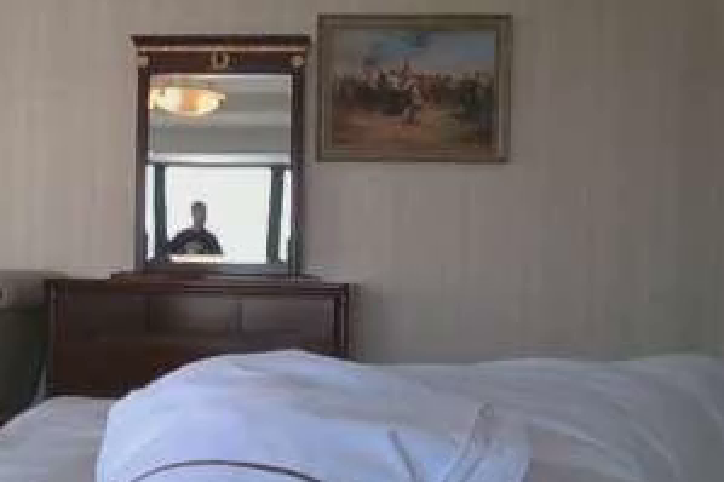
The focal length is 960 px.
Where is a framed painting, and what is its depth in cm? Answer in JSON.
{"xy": [412, 85], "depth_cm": 397.3}
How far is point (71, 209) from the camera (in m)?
4.102
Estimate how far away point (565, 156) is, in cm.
395.0
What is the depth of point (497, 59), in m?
3.946
